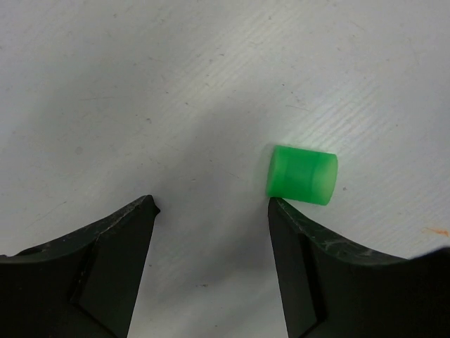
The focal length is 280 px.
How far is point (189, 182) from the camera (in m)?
0.15
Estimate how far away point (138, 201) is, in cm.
13.6
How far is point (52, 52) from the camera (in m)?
0.14
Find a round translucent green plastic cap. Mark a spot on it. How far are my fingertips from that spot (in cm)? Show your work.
Where the fingertips would meet: at (209, 202), depth ≈ 14.9 cm
Round translucent green plastic cap: at (302, 175), depth ≈ 13.4 cm
Ahead = object depth - fingertip depth = 13.4 - 14.9 = -1.5 cm
Right of the fingertips ≈ 4.6 cm
Down from the fingertips ≈ -1.5 cm
Distance = sqrt(ahead^2 + right^2 + down^2) = sqrt((-1.5)^2 + 4.6^2 + (-1.5)^2) = 5.1 cm
